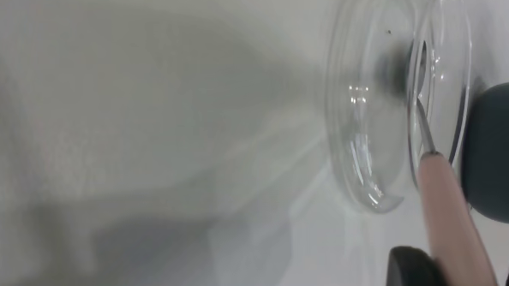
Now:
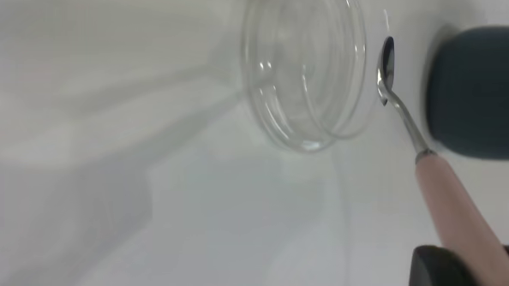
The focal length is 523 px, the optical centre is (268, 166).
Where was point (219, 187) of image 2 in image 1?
[298, 244]
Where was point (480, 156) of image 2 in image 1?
out of view
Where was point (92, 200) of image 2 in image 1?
[176, 259]
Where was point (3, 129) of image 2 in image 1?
[89, 150]
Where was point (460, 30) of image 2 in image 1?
[484, 85]
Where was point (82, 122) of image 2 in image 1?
[179, 149]
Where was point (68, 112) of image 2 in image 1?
[166, 133]
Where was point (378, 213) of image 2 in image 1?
hidden
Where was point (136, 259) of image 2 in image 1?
out of view
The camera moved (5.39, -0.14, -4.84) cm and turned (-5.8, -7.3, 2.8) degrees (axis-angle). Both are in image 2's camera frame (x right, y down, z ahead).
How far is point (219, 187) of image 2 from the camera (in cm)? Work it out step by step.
Same point in image 1: (298, 244)
Lens distortion: small
With the camera's turn undone = (298, 244) rotated by (5.8, 7.3, -2.8) degrees = (368, 188)
Parallax in x = 368 - 219 = 149 px
Pixels from centre = 368 - 268 = 100 px
Depth = (focal length · move right - pixels from centre · move ahead) / parallax = (523 · 5.39 - 100 · (-4.84)) / 149 = (2818.97 - (-484)) / 149 = 3302.97 / 149 = 22.2 cm
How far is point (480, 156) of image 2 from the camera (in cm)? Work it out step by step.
Same point in image 1: out of view, so can't triangulate
Depth ≈ 36.9 cm
